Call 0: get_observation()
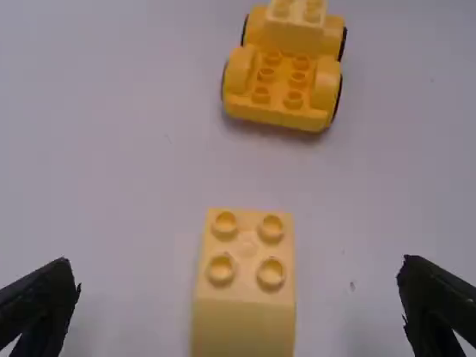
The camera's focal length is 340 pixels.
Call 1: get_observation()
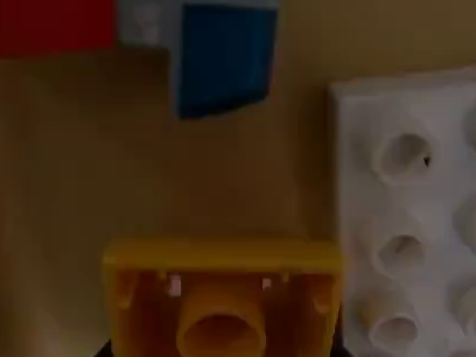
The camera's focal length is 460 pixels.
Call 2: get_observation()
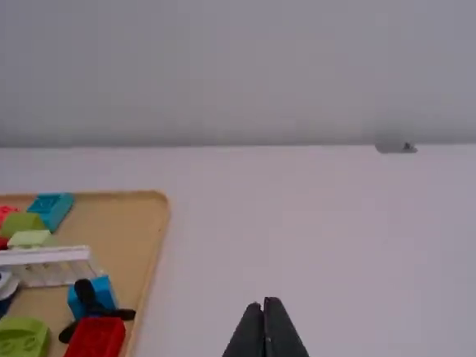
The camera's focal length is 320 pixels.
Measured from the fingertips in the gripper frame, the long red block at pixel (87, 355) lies 5.0 in to the left, 5.1 in down and 3.5 in forward.
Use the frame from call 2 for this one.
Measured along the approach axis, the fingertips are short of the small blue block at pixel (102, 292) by 5.2 in.
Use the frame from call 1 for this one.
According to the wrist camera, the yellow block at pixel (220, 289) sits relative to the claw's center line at 1.2 in up.
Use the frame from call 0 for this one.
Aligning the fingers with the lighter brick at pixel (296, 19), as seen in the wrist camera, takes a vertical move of 2.3 in up.
